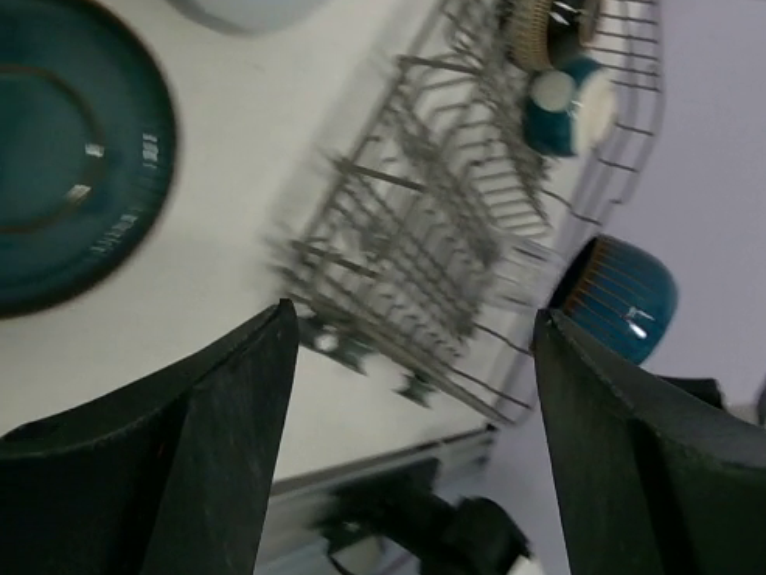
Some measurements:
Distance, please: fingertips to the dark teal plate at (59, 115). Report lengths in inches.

~8 inches

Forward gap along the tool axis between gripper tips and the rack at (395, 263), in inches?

~9 inches

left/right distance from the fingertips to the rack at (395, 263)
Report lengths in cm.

3 centimetres to the left

